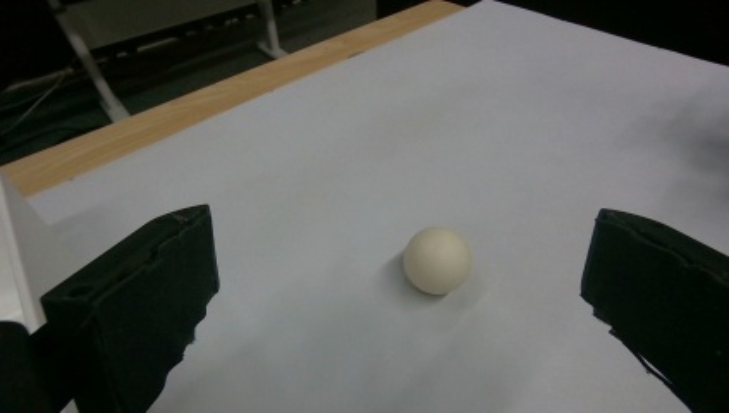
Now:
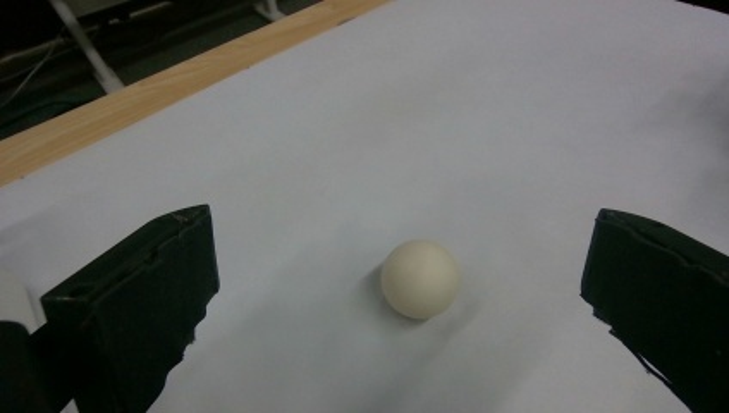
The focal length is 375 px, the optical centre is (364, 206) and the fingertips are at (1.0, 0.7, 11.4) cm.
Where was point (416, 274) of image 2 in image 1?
[434, 254]
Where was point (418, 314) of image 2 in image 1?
[437, 289]
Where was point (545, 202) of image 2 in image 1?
[542, 204]
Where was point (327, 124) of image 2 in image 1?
[342, 140]
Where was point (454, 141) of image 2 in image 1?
[458, 155]
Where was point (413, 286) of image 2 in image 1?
[432, 263]
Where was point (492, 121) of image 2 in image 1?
[491, 138]
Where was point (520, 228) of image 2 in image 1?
[521, 224]
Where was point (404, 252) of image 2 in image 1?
[423, 235]
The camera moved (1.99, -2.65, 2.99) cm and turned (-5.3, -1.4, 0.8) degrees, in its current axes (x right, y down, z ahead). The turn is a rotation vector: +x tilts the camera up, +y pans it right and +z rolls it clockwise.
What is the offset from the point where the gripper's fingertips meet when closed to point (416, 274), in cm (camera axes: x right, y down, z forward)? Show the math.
In image 1: (434, 254)
Lens distortion: small
Without the rotation = (434, 254) rotated by (5.3, 1.4, -0.8) degrees = (443, 218)
Shift in y = 218 − 274 = -56 px
Pixels from centre = 218 − 206 = 12 px
Depth = (focal length × move down − pixels from centre × move ahead) / shift = (375 × (-2.65) − 12 × 2.99) / (-56) = (-993.75 − 35.88) / (-56) = -1029.63 / (-56) = 18.4 cm
Right of the camera = (x − centre x) × depth / focal length = (416 − 364) × 18.4 / 375 = 2.6 cm
Down from the camera = (y − centre y) × depth / focal length = (274 − 206) × 18.4 / 375 = 3.3 cm
Offset = (right, down, depth) − fingertips = (2.6, 3.3, 18.4) − (1.0, 0.7, 11.4) = (1.6, 2.6, 7.0) cm
Would closing now pinch that exact spot? no
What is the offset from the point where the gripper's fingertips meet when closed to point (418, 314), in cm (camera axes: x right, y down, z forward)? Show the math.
In image 1: (437, 289)
Lens distortion: small
Without the rotation = (437, 289) rotated by (5.3, 1.4, -0.8) degrees = (446, 252)
Shift in y = 252 − 314 = -62 px
Pixels from centre = 252 − 206 = 46 px
Depth = (focal length × move down − pixels from centre × move ahead) / shift = (375 × (-2.65) − 46 × 2.99) / (-62) = (-993.75 − 137.54) / (-62) = -1131.29 / (-62) = 18.2 cm
Right of the camera = (x − centre x) × depth / focal length = (418 − 364) × 18.2 / 375 = 2.6 cm
Down from the camera = (y − centre y) × depth / focal length = (314 − 206) × 18.2 / 375 = 5.2 cm
Offset = (right, down, depth) − fingertips = (2.6, 5.2, 18.2) − (1.0, 0.7, 11.4) = (1.6, 4.5, 6.8) cm
Would closing now pinch that exact spot? no
